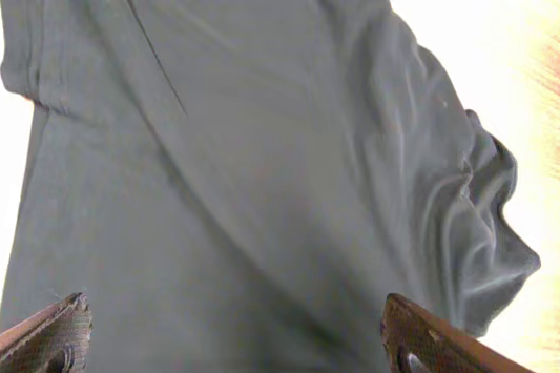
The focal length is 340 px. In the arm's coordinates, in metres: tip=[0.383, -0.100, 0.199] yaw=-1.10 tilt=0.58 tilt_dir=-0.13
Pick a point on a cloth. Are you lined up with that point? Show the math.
Cloth: at (270, 180)
Where the gripper would land: (153, 231)
Gap right in the picture ≈ 0.110 m
Gap up in the picture ≈ 0.047 m
Picture right, in the arm's axes = (cos(yaw), sin(yaw)) = (cos(-1.10), sin(-1.10)) = (0.454, -0.891)
Picture up, in the arm's axes = (-sin(yaw), cos(yaw)) = (0.891, 0.454)
Move = gap right × picture right + gap up × picture up = 0.110 × (0.454, -0.891) + 0.047 × (0.891, 0.454) = (0.092, -0.077) m
Target = tip + move = (0.383, -0.100) + (0.092, -0.077) = (0.475, -0.177) m
Distance to move = √(0.092² + (-0.077)²) = 0.120 m
Lined up (within 0.02 m)? 0.120 ≥ 0.02, so no
